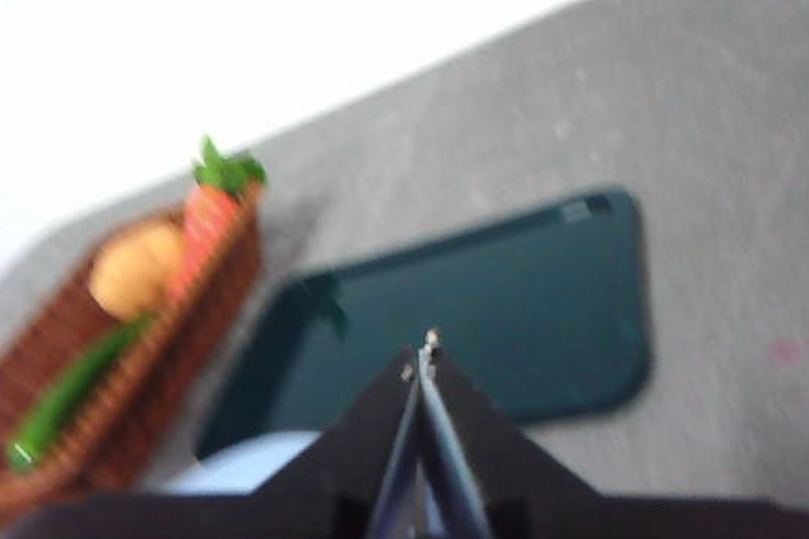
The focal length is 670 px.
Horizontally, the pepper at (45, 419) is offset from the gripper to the left.
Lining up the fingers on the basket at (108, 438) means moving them 0.179m left and 0.177m down.
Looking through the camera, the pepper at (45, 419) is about 0.446m away.
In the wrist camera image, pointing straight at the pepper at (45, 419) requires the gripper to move down.
